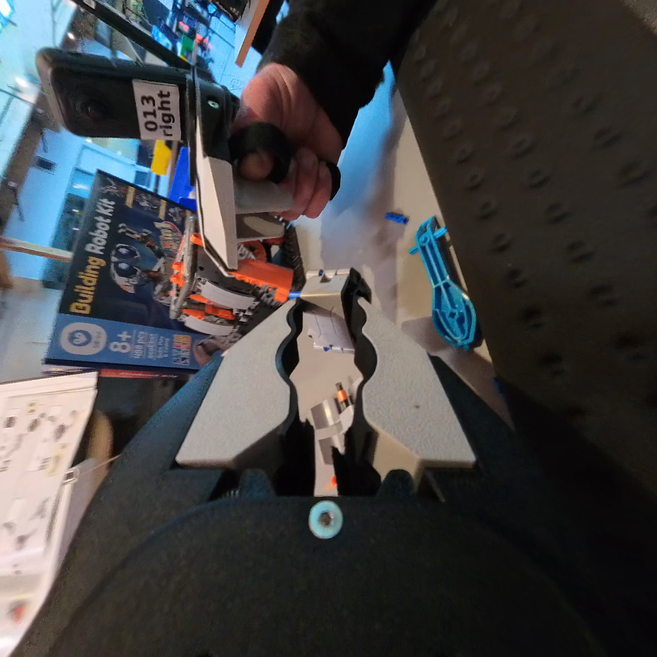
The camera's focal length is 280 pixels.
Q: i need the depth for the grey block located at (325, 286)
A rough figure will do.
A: Approx. 0.14 m.
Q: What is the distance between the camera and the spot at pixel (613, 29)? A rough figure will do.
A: Approx. 0.12 m.
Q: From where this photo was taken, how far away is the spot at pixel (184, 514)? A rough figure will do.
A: Approx. 0.05 m.
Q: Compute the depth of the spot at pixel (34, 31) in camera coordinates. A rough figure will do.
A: Approx. 4.32 m.
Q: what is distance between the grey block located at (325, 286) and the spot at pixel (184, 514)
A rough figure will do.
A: Approx. 0.11 m.
